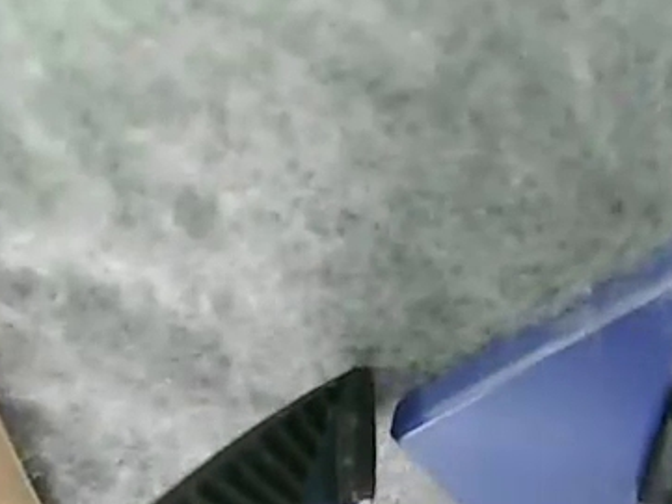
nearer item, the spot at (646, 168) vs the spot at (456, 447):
The spot at (646, 168)
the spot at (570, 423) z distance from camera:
4.3 in
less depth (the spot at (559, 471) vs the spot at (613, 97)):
The spot at (613, 97)
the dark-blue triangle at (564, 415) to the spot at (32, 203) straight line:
2.9 in
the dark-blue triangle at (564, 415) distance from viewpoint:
4.3 in
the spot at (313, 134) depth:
3.8 in
